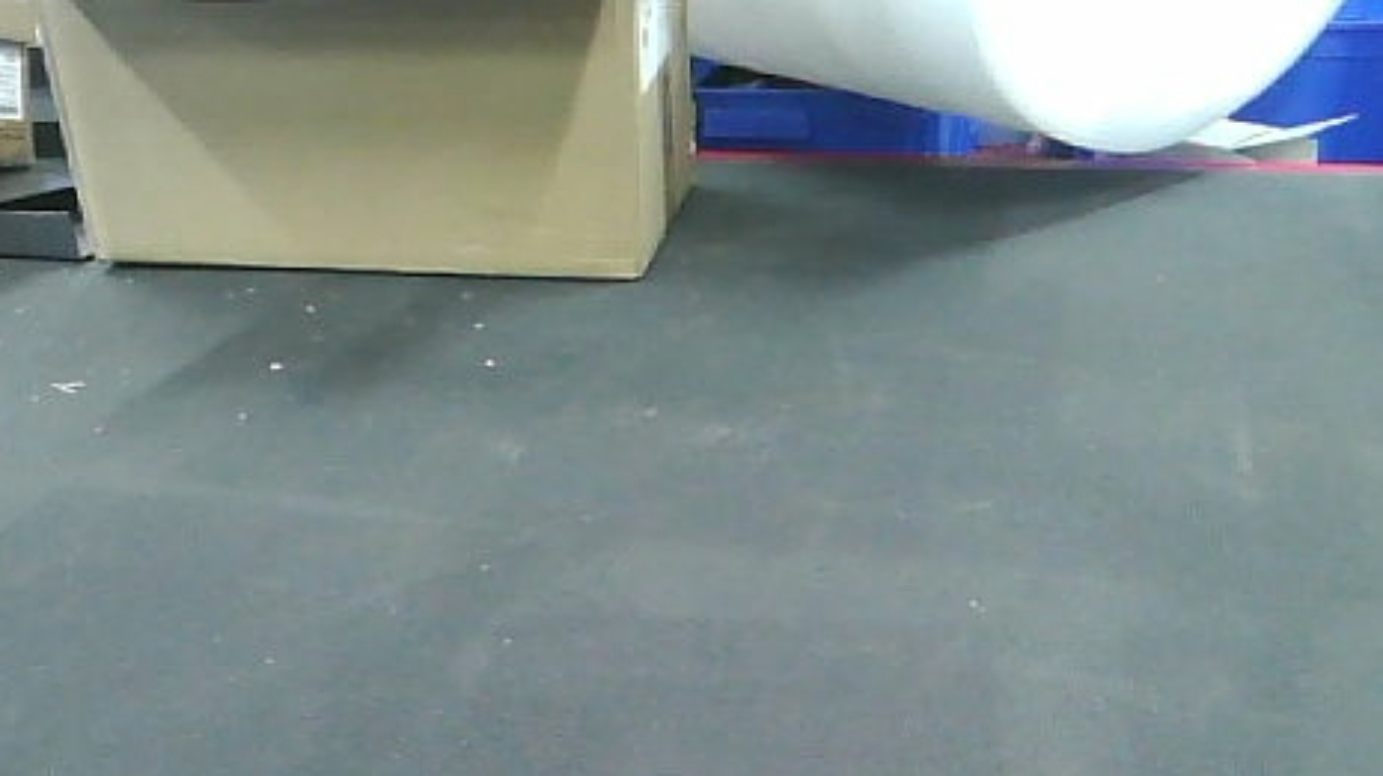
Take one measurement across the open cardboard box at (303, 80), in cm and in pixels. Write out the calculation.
True size ≈ 47.2 cm
Edges: (52, 80), (688, 80)
Apparent size = 688 − 52 = 636 px
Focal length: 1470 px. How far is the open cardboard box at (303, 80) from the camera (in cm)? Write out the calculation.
Depth = focal length × true size ÷ apparent size = 1470 × 47.2 ÷ 636 = 109.1 cm
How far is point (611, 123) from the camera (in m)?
1.03
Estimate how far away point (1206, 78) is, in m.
1.13
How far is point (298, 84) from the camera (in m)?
1.06
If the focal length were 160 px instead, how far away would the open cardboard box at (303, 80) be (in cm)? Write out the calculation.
Depth = focal length × true size ÷ apparent size = 160 × 47.2 ÷ 636 = 11.9 cm
